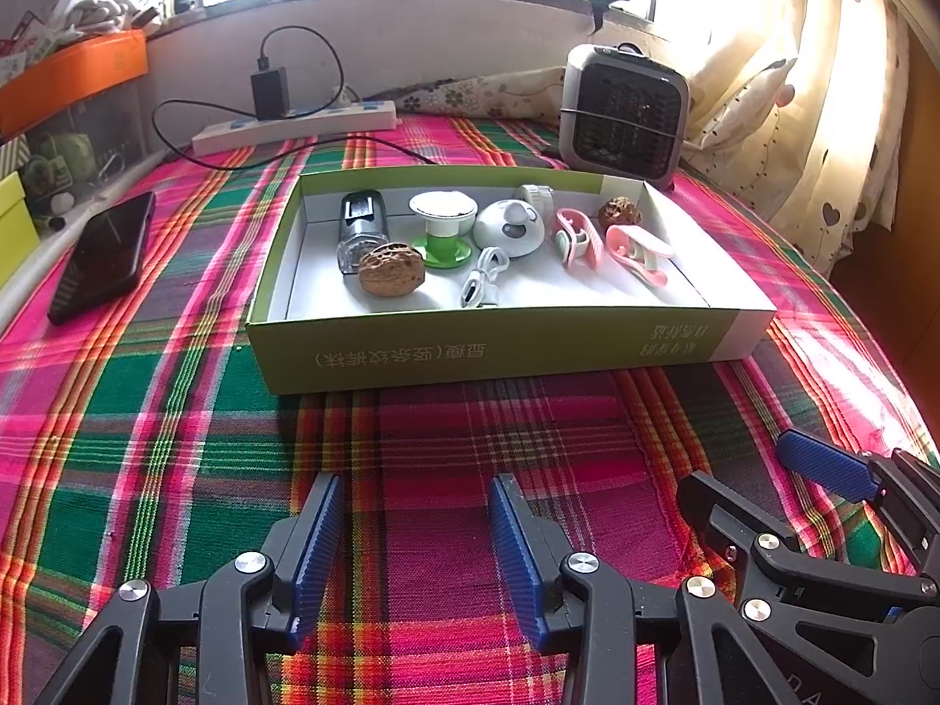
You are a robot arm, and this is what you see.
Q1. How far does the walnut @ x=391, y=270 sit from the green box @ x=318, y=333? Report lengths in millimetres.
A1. It comes to 55 mm.

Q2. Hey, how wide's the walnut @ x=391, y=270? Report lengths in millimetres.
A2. Something like 29 mm.

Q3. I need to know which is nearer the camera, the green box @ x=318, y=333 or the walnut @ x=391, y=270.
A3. Should be the green box.

